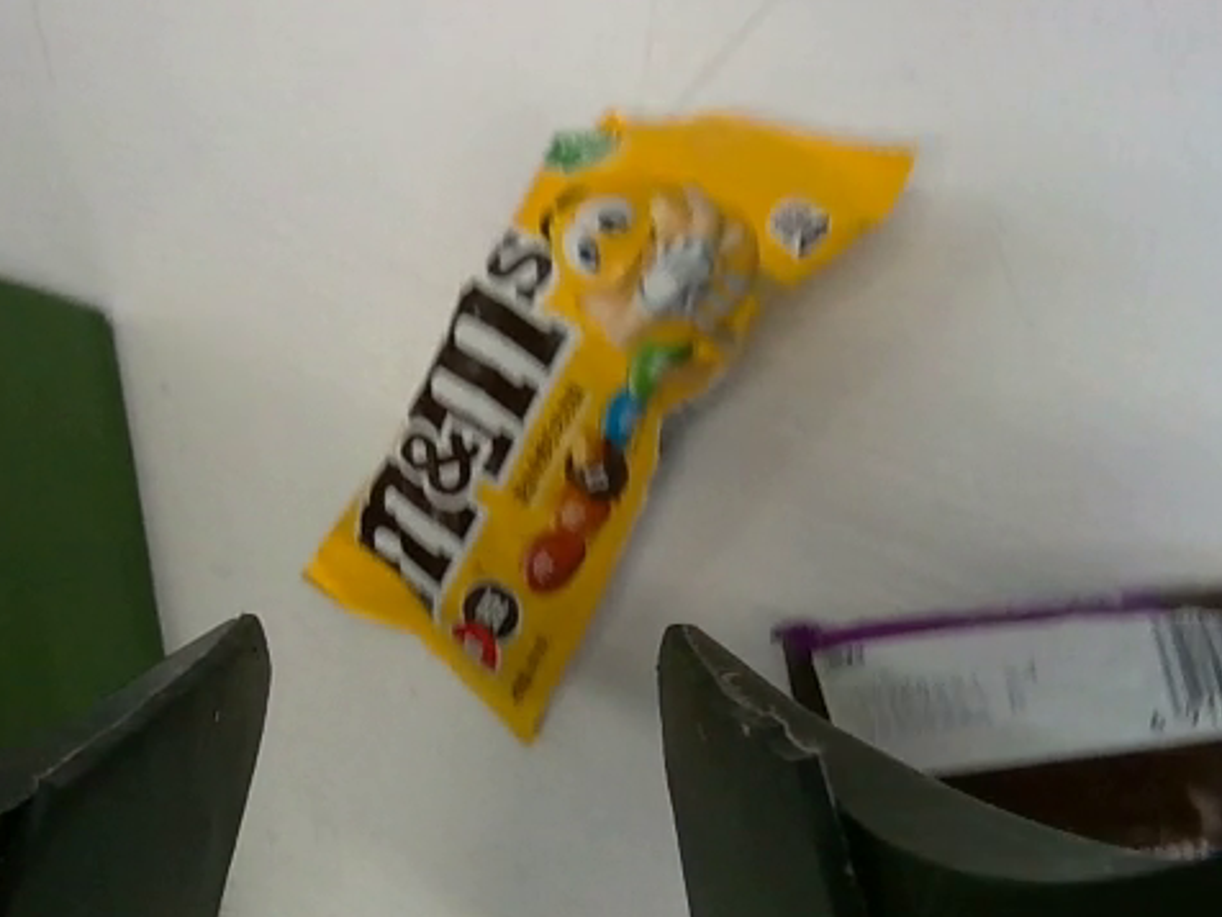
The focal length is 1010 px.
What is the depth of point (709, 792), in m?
0.115
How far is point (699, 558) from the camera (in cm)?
19.9
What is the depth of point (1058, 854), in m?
0.068
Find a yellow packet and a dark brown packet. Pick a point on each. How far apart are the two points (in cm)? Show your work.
Yellow packet: pixel (581, 407), depth ~ 17.7 cm
Dark brown packet: pixel (1120, 715), depth ~ 14.1 cm
Offset across the image ~ 8.8 cm
Depth offset = 17.7 - 14.1 = 3.6 cm
Total distance = sqrt(offset across the image**2 + depth offset**2) = sqrt(8.8**2 + 3.6**2) = 9.5 cm
